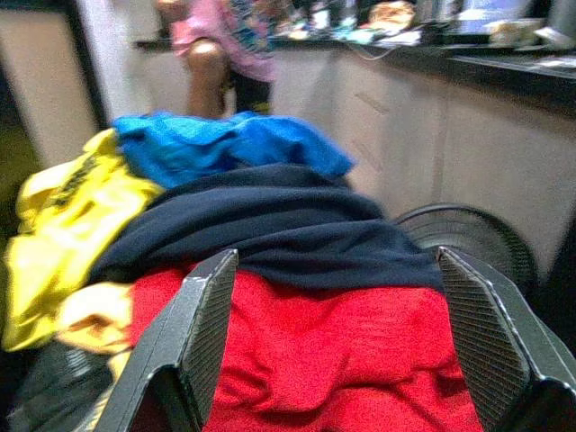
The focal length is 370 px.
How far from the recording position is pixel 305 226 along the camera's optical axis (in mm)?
349

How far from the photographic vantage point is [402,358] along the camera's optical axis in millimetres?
272

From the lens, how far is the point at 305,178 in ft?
1.253

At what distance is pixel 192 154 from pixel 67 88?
0.759 m

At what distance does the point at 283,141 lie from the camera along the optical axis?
43.6cm

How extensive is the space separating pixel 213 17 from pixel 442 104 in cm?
78.7

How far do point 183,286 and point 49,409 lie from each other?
23.3 cm

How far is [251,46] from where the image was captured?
1291 millimetres

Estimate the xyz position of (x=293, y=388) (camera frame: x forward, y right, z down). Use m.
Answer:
(0.237, 0.002, 0.111)

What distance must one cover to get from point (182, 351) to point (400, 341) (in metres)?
0.249

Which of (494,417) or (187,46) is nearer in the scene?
(494,417)

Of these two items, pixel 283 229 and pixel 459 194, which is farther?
pixel 459 194

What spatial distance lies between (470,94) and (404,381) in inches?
32.06

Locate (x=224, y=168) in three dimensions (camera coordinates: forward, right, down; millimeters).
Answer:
(408, -74, -53)

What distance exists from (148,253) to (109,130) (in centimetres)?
19.1

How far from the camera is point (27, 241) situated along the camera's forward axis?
1.137 feet

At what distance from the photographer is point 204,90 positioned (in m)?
1.029

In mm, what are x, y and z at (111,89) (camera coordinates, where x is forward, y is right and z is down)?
(1086, -538, -380)

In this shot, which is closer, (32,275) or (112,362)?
(112,362)

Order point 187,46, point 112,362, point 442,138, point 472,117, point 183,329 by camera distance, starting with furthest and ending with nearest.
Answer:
1. point 187,46
2. point 442,138
3. point 472,117
4. point 112,362
5. point 183,329

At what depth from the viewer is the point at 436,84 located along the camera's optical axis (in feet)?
3.349

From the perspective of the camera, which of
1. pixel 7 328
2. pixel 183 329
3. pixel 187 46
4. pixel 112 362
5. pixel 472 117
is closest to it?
pixel 183 329

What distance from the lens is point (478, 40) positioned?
39.64 inches
